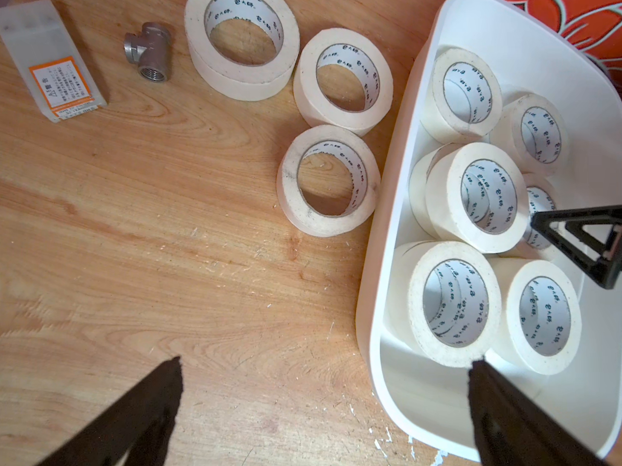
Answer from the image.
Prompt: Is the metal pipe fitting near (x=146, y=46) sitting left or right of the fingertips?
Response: left

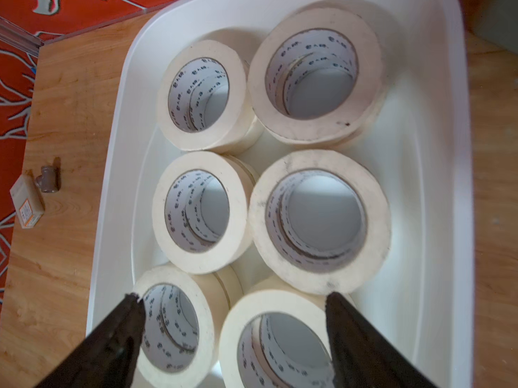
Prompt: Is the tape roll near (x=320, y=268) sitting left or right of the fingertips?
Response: right

